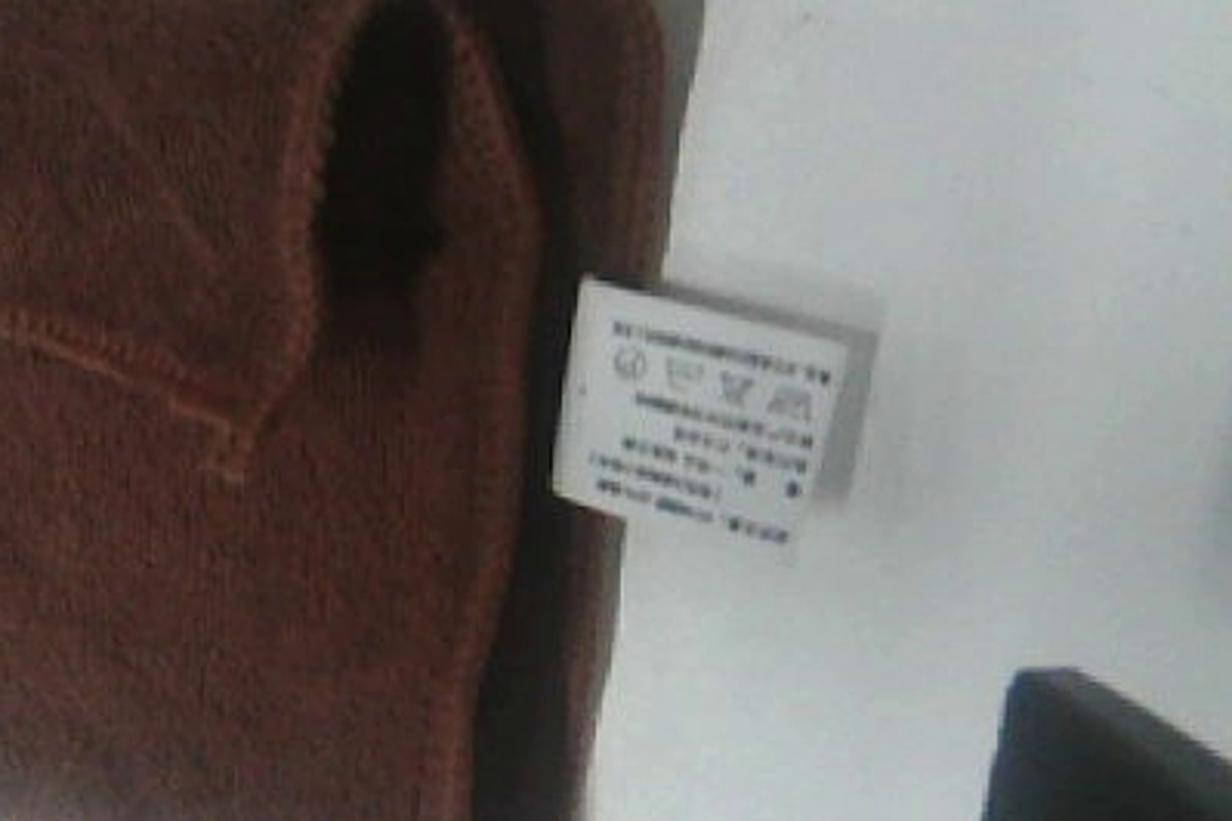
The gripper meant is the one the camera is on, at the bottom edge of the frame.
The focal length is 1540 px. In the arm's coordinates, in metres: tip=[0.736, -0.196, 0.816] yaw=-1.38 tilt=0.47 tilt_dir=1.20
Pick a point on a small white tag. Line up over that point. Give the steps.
Small white tag: at (714, 424)
Going straight down, the gripper lands at: (644, 596)
Offset right in the picture ~ 0.008 m
Offset up in the picture ~ 0.022 m
Picture right, in the arm's axes = (cos(yaw), sin(yaw)) = (cos(-1.38), sin(-1.38)) = (0.190, -0.982)
Picture up, in the arm's axes = (-sin(yaw), cos(yaw)) = (0.982, 0.190)
Move = offset right * picture right + offset up * picture up = 0.008 * (0.190, -0.982) + 0.022 * (0.982, 0.190) = (0.023, -0.004) m
Goal = tip + move = (0.736, -0.196) + (0.023, -0.004) = (0.759, -0.200) m
Length of the move = sqrt(0.023**2 + (-0.004)**2) = 0.023 m
Already lined up (within 0.02 m)? 0.023 >= 0.02, so no
